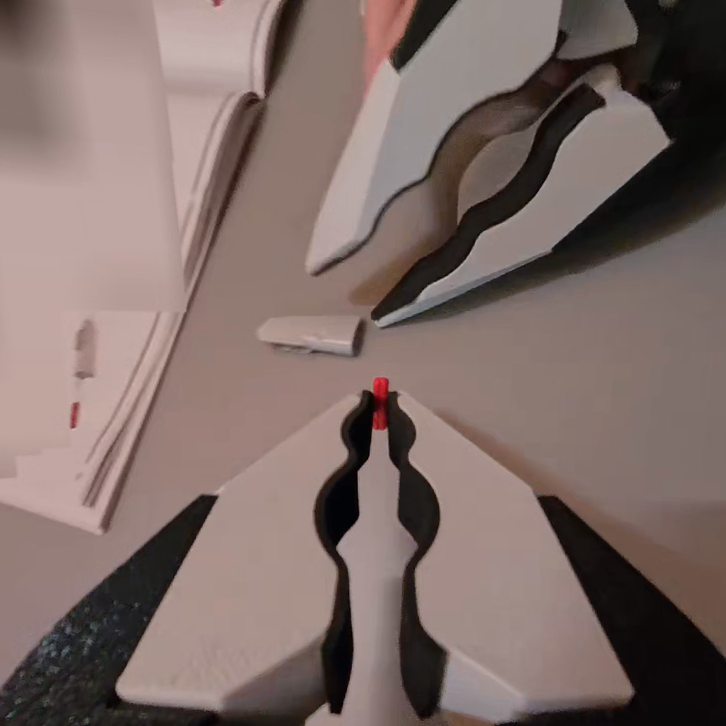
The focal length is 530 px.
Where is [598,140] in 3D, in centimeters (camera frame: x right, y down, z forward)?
(6.5, -5.9, 15.8)

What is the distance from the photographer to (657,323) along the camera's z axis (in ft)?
0.590

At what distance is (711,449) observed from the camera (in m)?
0.160

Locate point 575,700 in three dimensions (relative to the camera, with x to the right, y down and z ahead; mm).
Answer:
(26, 41, 57)

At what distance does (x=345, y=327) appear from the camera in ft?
0.658

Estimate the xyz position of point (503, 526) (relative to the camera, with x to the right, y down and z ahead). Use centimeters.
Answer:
(2.4, 2.8, 8.6)

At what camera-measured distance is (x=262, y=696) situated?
59 mm

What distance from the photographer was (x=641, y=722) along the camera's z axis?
0.054 metres

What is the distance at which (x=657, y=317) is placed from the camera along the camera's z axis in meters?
0.181

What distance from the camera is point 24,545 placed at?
0.202 metres

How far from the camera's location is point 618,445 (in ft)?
0.547

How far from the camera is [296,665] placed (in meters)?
0.062
